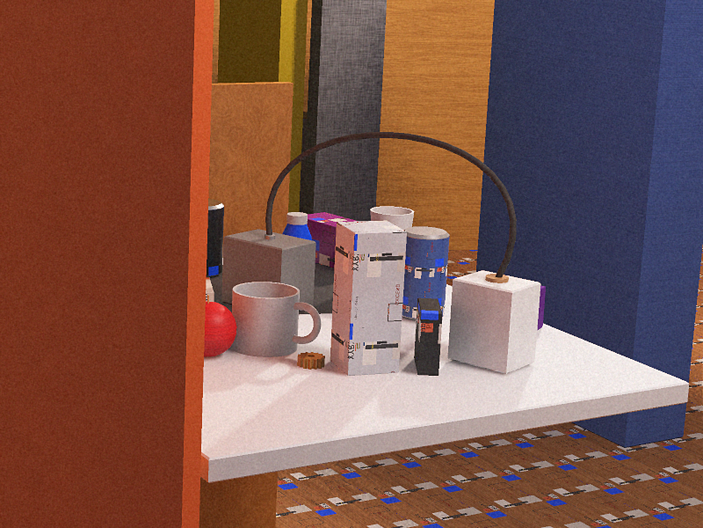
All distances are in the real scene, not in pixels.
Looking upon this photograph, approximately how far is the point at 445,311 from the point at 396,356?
32.1 centimetres

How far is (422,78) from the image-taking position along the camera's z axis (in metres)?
5.447

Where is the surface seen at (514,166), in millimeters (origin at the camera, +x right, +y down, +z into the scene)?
(403, -240, 3943)

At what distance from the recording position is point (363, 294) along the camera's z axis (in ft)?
6.345

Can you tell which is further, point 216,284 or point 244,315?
point 216,284

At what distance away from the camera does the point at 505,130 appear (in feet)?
12.997

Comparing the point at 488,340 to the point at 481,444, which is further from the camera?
the point at 481,444

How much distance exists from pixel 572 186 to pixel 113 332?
7.112 feet

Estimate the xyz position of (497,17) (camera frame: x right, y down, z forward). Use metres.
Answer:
(0.362, -0.611, 3.952)

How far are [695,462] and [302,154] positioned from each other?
5.705ft

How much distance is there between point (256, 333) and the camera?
200.7 centimetres

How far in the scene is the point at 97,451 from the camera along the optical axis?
1.822 m

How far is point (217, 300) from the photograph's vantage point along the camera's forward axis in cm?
226.5

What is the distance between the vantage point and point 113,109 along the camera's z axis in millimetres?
1704

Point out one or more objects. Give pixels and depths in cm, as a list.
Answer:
- mug (270, 319): 200.3 cm
- can (424, 267): 218.7 cm

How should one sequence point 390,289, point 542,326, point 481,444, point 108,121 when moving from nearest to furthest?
point 108,121 → point 390,289 → point 542,326 → point 481,444

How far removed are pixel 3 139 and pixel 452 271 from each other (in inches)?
133.49

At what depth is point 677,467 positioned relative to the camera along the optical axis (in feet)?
11.707
